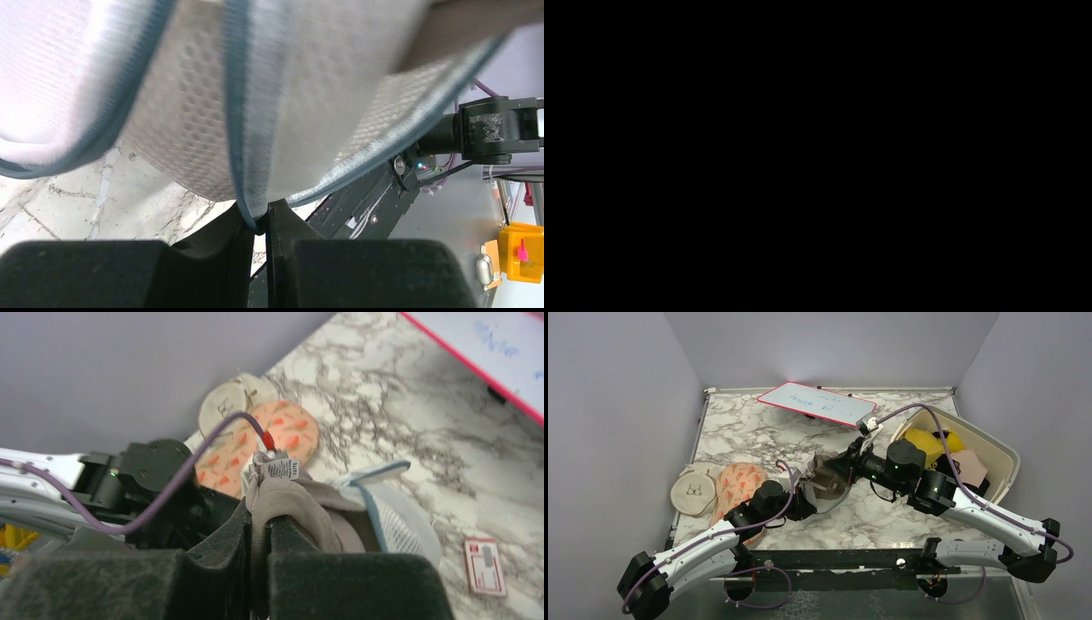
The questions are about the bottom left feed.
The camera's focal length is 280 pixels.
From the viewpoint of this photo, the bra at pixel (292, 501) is 12.0 centimetres away.
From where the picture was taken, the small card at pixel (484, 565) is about 36.4 centimetres away.
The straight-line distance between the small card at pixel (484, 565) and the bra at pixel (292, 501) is 38.3 centimetres.
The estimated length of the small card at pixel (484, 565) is 7.4 centimetres.
